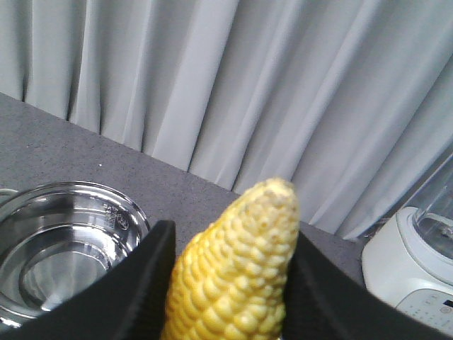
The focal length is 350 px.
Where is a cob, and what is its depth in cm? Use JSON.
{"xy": [228, 279], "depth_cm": 9.0}
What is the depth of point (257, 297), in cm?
9.1
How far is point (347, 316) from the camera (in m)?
0.067
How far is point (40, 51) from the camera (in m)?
0.813
